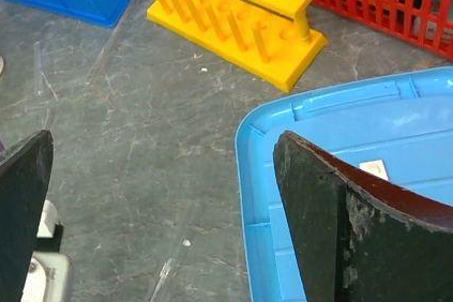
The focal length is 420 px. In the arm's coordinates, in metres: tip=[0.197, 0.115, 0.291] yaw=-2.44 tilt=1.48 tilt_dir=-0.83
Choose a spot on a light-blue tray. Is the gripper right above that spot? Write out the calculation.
Light-blue tray: pixel (437, 124)
Spot straight below the gripper: (286, 274)
Offset right in the picture: about 0.154 m
Offset up in the picture: about 0.112 m
Picture right, in the arm's axes = (cos(yaw), sin(yaw)) = (cos(-2.44), sin(-2.44)) = (-0.764, -0.645)
Picture up, in the arm's axes = (-sin(yaw), cos(yaw)) = (0.645, -0.764)
Move = offset right * picture right + offset up * picture up = 0.154 * (-0.764, -0.645) + 0.112 * (0.645, -0.764) = (-0.045, -0.185) m
Goal = tip + move = (0.197, 0.115) + (-0.045, -0.185) = (0.152, -0.070) m
Distance to move = sqrt((-0.045)^2 + (-0.185)^2) = 0.190 m
Lined up (within 0.02 m)? 0.190 >= 0.02, so no
